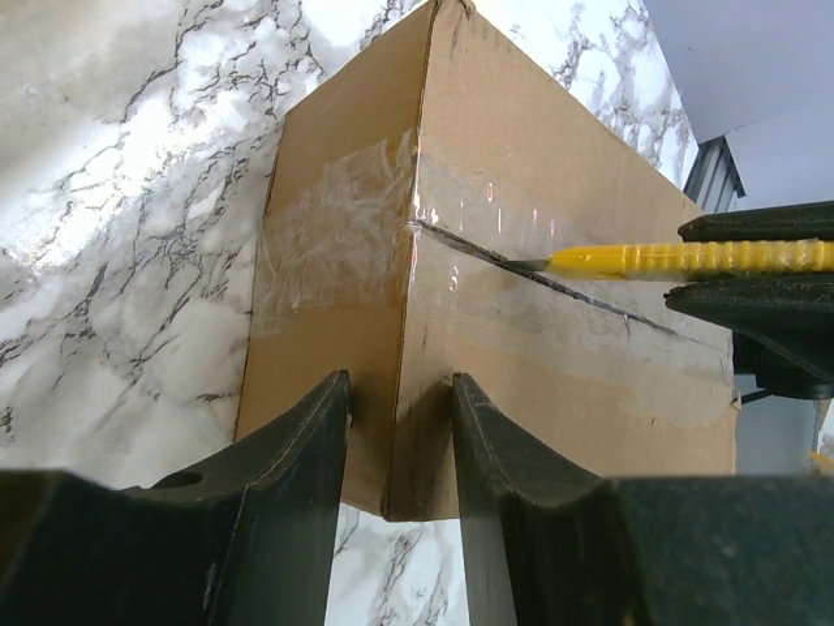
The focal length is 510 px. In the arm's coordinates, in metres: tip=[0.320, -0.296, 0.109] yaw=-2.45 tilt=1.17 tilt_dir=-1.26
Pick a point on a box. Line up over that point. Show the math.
Box: pixel (441, 159)
Spot straight below the gripper: (398, 383)
Offset right in the image: about 0.005 m
Offset up in the image: about 0.067 m
Image right, in the arm's axes = (cos(yaw), sin(yaw)) = (cos(-2.45), sin(-2.45)) = (-0.770, -0.638)
Image up, in the arm's axes = (-sin(yaw), cos(yaw)) = (0.638, -0.770)
Move = offset right * image right + offset up * image up = 0.005 * (-0.770, -0.638) + 0.067 * (0.638, -0.770) = (0.039, -0.055) m
New position = tip + move = (0.320, -0.296) + (0.039, -0.055) = (0.359, -0.351) m
Length of the move = sqrt(0.039^2 + (-0.055)^2) = 0.067 m
Lined up already (within 0.02 m)? 0.067 >= 0.02, so no
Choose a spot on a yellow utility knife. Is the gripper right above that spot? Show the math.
Yellow utility knife: pixel (641, 261)
Spot straight below the gripper: (398, 383)
Offset right in the image: about 0.049 m
Offset up in the image: about 0.036 m
Image right, in the arm's axes = (cos(yaw), sin(yaw)) = (cos(-2.45), sin(-2.45)) = (-0.770, -0.638)
Image up, in the arm's axes = (-sin(yaw), cos(yaw)) = (0.638, -0.770)
Move = offset right * image right + offset up * image up = 0.049 * (-0.770, -0.638) + 0.036 * (0.638, -0.770) = (-0.015, -0.059) m
New position = tip + move = (0.320, -0.296) + (-0.015, -0.059) = (0.305, -0.355) m
Length of the move = sqrt((-0.015)^2 + (-0.059)^2) = 0.061 m
Lined up (within 0.02 m)? 0.061 >= 0.02, so no
